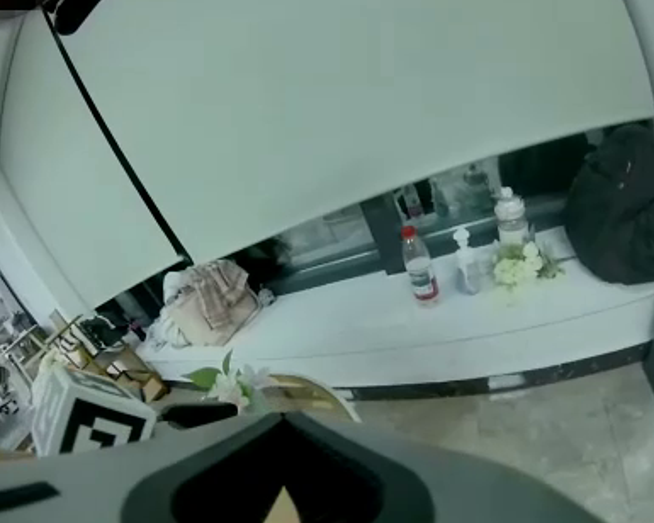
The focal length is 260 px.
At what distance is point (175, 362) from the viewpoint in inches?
44.69

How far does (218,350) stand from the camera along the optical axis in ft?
3.148

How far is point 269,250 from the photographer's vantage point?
1306 millimetres

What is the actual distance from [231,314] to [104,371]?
1082 millimetres

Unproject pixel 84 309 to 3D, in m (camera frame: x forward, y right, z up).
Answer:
(1.694, -2.200, -0.395)

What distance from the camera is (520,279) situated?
0.571m

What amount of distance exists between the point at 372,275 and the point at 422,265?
331mm

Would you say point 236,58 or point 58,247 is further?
point 58,247

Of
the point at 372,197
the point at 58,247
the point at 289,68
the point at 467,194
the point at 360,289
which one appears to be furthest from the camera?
the point at 58,247

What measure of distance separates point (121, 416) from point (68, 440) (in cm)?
3.9

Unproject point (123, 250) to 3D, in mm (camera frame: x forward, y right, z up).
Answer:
(1159, -1117, 88)

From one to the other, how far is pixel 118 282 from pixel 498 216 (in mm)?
1951

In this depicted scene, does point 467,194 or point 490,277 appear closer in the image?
point 490,277

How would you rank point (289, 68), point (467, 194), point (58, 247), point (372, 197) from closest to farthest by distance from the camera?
1. point (289, 68)
2. point (372, 197)
3. point (467, 194)
4. point (58, 247)

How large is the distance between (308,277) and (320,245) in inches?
8.14

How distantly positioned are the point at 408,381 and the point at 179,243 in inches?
43.26

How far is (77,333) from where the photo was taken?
41.09 inches

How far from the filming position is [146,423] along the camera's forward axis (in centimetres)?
12.8

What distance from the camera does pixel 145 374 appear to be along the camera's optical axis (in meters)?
1.463

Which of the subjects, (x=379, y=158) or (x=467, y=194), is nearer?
(x=379, y=158)

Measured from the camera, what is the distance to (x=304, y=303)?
3.217ft

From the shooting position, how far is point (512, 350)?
2.081 ft

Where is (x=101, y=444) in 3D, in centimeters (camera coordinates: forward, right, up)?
(10.0, -14.0, -11.5)
